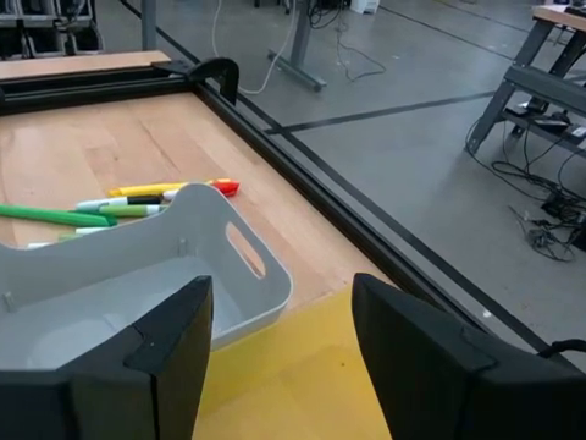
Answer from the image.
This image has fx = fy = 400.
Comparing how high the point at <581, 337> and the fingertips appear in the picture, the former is lower.
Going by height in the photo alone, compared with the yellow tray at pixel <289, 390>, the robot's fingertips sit higher.
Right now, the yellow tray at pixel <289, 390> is 21 cm from the gripper tips.
